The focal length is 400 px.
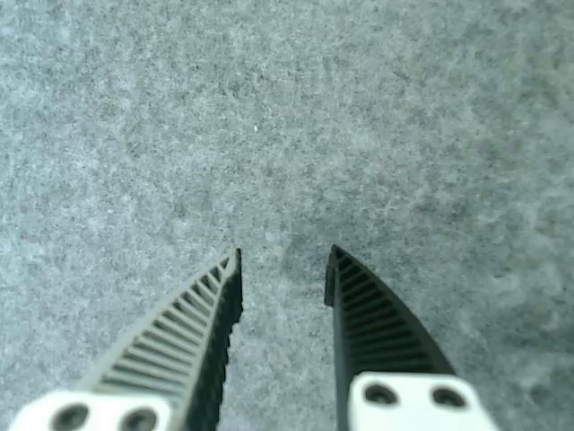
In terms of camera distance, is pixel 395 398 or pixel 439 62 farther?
pixel 439 62

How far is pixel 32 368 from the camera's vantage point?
0.570 ft

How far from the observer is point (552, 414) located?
0.145 meters

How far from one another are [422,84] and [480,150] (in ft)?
0.103

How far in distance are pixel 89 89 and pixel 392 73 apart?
12.2 centimetres

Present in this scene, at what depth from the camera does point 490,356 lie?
14.7 centimetres

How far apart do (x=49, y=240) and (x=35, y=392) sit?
0.066m

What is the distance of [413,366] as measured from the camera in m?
0.086

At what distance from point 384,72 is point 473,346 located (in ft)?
0.346

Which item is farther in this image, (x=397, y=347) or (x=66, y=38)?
(x=66, y=38)

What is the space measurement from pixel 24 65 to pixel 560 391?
0.245 metres

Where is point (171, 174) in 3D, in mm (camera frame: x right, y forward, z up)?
(-46, 164, 18)

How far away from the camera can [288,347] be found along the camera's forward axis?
0.154 m

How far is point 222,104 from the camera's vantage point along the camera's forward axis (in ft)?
0.526

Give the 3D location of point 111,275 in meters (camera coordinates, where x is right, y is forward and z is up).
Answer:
(-0.072, 0.168, -0.023)

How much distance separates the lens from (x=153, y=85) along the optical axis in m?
0.164

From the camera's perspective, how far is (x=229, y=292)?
11.6 centimetres

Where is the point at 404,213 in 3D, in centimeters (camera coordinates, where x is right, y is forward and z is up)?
(4.4, 15.1, 0.3)

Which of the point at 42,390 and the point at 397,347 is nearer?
the point at 397,347

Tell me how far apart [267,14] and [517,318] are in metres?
0.144

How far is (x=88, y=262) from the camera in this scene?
16.9 cm
